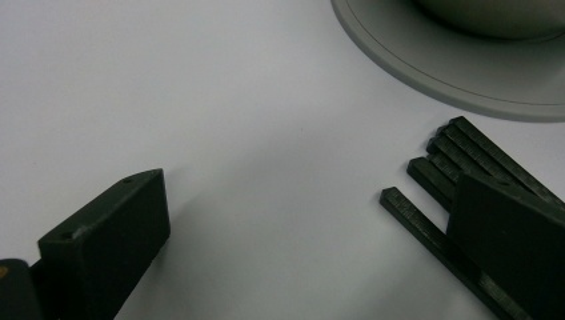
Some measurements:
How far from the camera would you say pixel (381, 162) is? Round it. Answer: Approximately 11 cm
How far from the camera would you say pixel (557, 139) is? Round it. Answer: Approximately 11 cm
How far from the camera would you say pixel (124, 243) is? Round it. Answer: Approximately 6 cm
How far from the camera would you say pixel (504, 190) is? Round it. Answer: Approximately 7 cm
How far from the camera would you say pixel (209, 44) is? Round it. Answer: Approximately 13 cm
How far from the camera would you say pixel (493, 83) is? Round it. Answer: Approximately 12 cm
